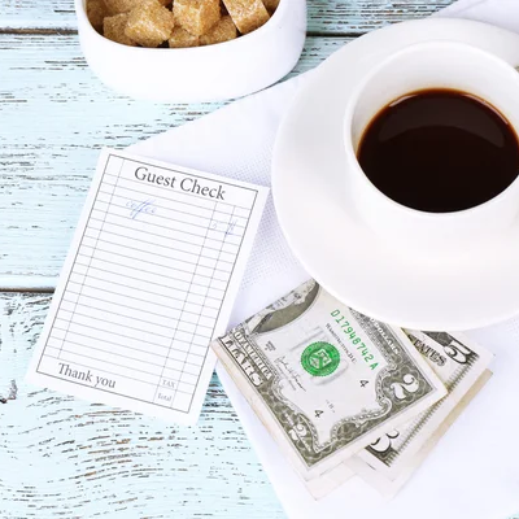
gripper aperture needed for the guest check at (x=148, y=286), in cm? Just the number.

7.6

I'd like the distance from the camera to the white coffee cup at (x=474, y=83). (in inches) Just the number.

20.2

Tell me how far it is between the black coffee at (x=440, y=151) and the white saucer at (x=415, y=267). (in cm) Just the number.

4.9

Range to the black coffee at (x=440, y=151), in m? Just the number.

0.516

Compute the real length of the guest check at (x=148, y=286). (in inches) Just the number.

4.4

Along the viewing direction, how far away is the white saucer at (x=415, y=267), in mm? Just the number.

519

